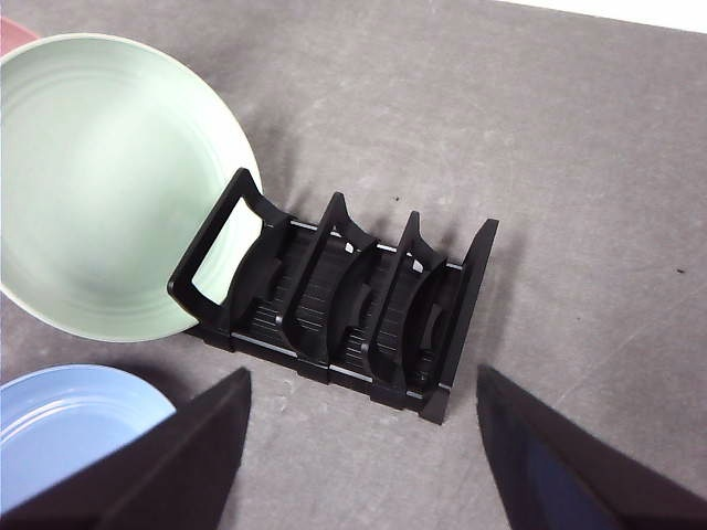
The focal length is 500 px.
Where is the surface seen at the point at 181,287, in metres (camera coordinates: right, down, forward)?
(-0.117, 0.016, 0.324)

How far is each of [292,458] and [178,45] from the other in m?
0.461

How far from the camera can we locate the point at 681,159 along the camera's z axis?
0.431 m

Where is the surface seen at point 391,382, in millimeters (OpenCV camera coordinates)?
(19, 78, 325)

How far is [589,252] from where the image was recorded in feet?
1.286

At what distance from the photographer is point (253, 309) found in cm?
36.8

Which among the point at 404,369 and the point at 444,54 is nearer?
the point at 404,369

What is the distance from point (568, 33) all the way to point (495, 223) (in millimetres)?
320

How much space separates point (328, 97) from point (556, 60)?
0.760 feet

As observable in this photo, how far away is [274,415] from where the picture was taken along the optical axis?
0.347 metres

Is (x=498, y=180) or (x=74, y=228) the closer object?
(x=74, y=228)

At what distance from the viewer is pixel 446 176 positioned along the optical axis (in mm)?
440

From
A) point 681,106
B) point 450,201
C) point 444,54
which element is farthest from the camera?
point 444,54

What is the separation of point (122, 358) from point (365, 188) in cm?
23.8

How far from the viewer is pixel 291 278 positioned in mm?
385

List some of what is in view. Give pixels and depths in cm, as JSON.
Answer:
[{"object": "green plate", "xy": [101, 177], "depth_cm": 34.0}, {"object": "blue plate", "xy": [65, 415], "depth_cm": 34.4}]

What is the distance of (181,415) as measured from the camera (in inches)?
3.77

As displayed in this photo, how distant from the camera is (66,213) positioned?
0.323 m
